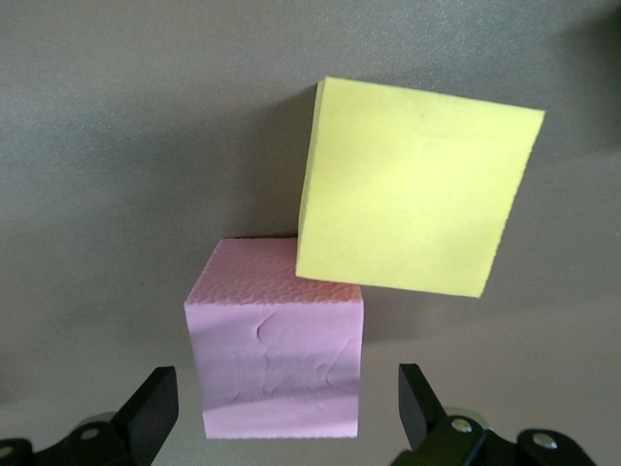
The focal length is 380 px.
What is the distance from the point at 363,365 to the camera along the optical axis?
20.6cm

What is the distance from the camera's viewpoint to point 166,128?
16.1 centimetres

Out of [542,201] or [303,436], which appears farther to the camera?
[542,201]

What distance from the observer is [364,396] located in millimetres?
214

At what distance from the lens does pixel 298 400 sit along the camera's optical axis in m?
0.14

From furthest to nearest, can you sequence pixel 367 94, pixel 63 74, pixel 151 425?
pixel 63 74
pixel 151 425
pixel 367 94

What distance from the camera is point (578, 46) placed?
150 mm

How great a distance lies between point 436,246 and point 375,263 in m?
0.02

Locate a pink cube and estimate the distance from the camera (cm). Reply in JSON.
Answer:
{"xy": [277, 359], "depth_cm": 13.1}

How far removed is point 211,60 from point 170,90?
21 millimetres

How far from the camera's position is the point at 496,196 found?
0.357ft

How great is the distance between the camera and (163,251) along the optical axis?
181mm

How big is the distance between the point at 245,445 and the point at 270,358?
132mm

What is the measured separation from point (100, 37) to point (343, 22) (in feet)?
0.32

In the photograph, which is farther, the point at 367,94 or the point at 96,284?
the point at 96,284

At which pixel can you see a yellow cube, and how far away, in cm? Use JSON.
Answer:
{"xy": [418, 184], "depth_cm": 10.7}

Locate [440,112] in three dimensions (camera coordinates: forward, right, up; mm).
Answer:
(100, 34, 33)

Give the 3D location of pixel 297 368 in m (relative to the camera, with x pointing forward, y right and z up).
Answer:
(0.133, -0.005, -0.047)

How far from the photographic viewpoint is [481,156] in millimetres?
104
